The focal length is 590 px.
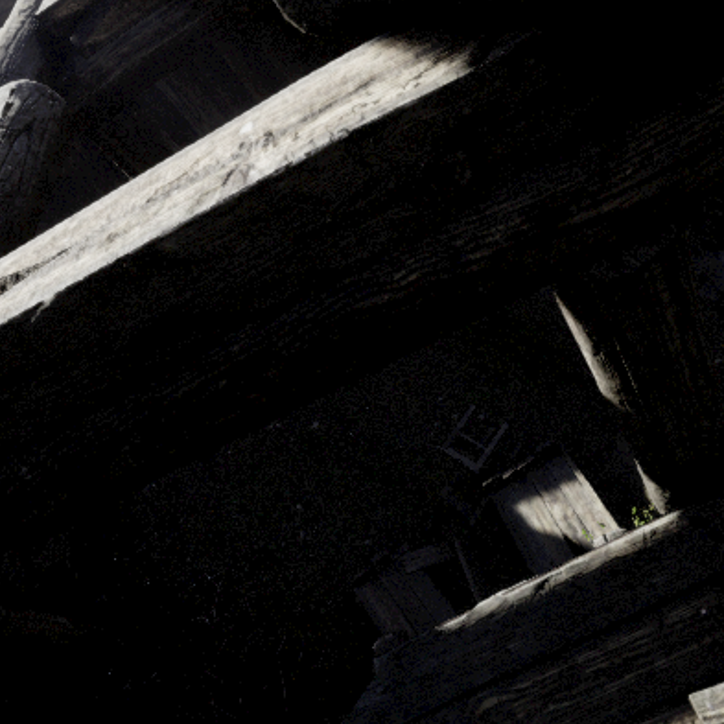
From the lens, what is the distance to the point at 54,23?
464 cm

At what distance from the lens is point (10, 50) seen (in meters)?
4.43

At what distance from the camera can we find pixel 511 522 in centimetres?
609

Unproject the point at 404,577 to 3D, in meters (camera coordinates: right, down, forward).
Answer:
(0.51, 2.25, 6.47)

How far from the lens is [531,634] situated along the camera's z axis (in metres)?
3.46

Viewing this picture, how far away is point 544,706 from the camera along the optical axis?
10.7 feet

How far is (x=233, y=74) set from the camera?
25.2 ft

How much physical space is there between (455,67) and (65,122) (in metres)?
3.09

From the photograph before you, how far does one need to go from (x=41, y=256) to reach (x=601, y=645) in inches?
128

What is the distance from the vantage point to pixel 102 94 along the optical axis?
16.5 feet

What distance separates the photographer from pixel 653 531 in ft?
11.0

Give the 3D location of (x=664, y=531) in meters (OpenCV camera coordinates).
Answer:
(1.77, 0.97, 3.33)

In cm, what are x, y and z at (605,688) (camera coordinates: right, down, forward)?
(131, 171, 315)

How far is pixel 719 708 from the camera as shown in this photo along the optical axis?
2.75m
